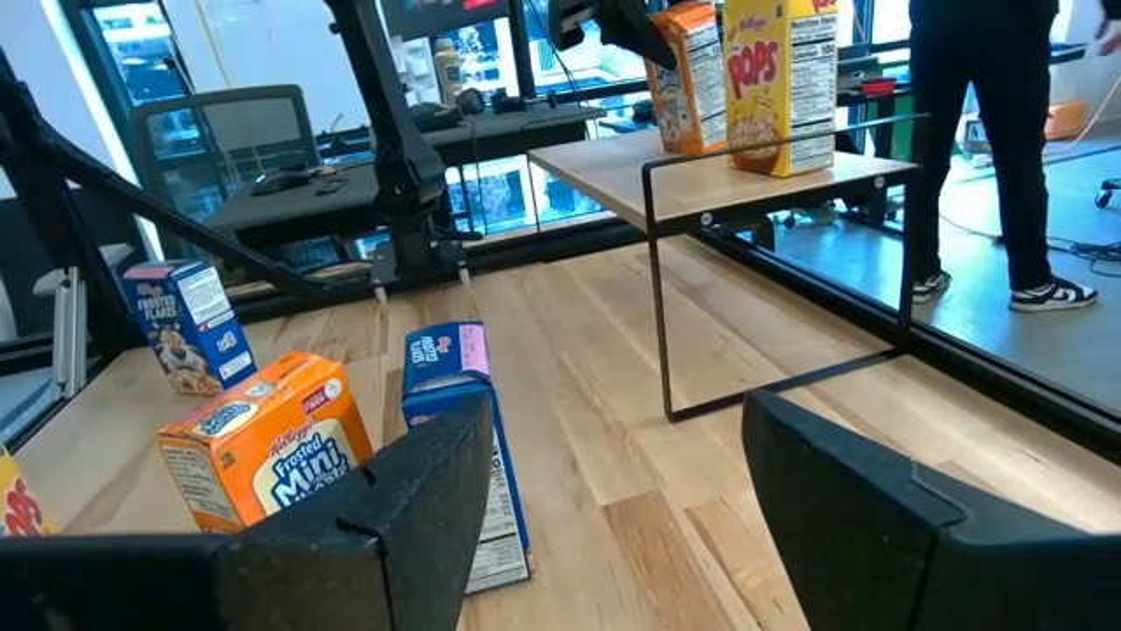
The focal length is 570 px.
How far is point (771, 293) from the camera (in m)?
0.59
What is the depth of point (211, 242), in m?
0.66
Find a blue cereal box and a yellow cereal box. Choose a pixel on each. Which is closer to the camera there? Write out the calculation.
Blue cereal box: at (172, 288), depth ≈ 48.7 cm
Yellow cereal box: at (780, 32), depth ≈ 36.5 cm
Comparison: 36.5 < 48.7
Closer: yellow cereal box
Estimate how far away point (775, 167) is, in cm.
40.5
